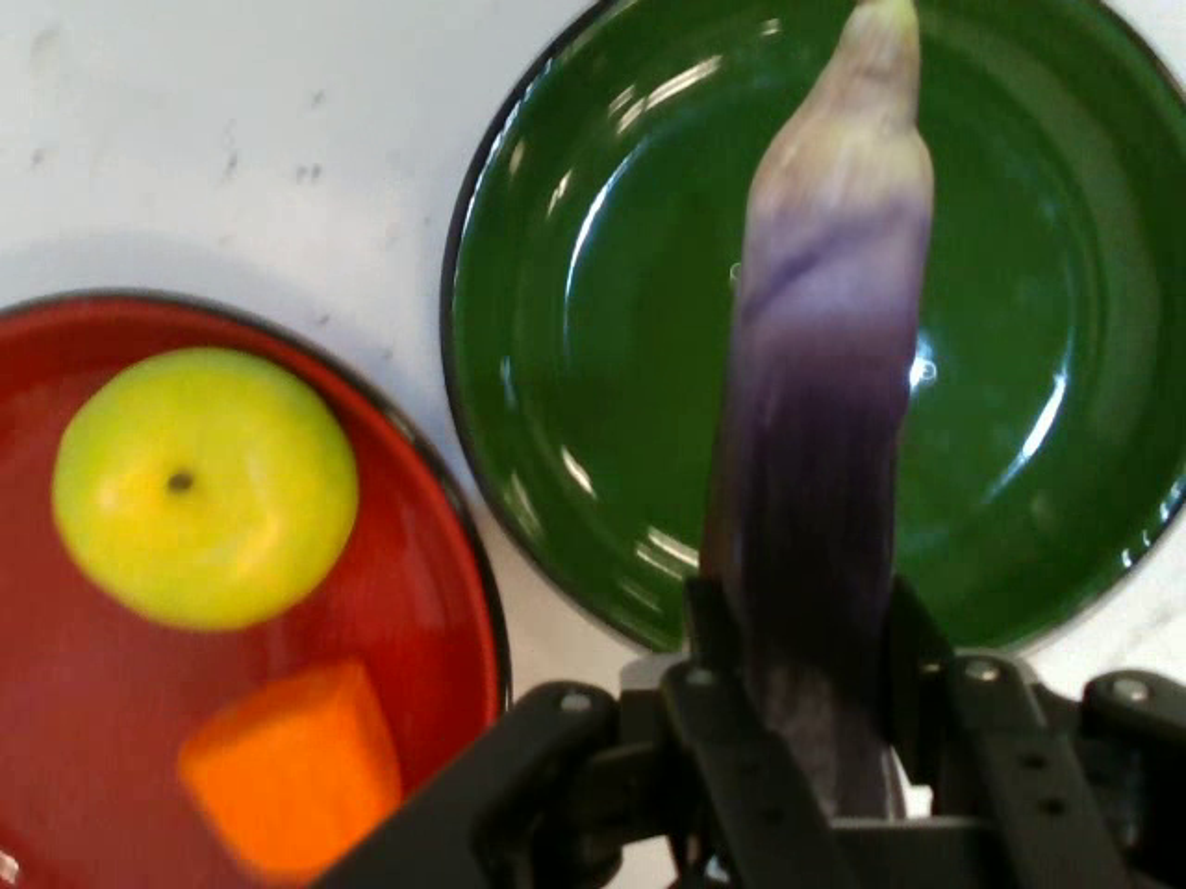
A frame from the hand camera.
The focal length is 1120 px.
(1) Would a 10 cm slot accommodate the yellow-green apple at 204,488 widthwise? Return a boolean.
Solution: true
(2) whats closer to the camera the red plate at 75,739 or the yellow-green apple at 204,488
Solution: the yellow-green apple
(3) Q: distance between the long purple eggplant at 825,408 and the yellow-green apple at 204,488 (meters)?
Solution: 0.204 m
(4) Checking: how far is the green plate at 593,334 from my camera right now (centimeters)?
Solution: 35.4 cm
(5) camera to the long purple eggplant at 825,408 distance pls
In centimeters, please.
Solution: 16.2 cm
